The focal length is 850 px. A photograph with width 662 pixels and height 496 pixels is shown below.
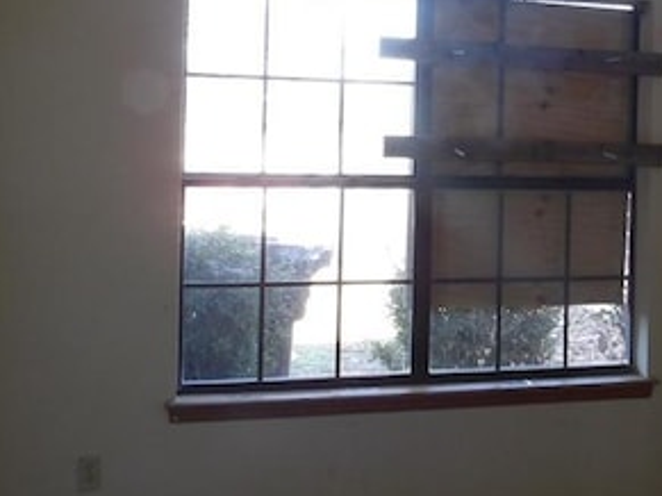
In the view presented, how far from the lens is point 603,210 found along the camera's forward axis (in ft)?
11.6

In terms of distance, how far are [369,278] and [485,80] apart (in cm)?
93

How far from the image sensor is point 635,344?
360cm

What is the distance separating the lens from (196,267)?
3314 mm

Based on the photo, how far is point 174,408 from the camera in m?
3.24

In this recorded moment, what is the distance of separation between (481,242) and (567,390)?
70cm

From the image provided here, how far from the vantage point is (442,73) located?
10.9ft

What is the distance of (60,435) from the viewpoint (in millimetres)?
3222

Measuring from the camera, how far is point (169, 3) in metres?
3.09

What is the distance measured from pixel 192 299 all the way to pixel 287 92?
86 cm

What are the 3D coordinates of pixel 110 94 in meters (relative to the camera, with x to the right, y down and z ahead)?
(-0.78, -0.56, 3.09)

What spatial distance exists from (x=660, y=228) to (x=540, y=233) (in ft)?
1.72

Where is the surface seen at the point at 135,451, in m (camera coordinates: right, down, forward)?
(-0.68, 0.71, 3.26)

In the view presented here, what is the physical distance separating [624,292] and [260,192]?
64.1 inches

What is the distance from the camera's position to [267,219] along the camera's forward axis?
10.9 ft

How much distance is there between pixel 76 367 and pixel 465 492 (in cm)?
156

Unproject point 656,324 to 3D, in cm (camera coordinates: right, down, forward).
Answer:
(139, 33, 353)

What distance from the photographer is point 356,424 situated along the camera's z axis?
3.37 metres
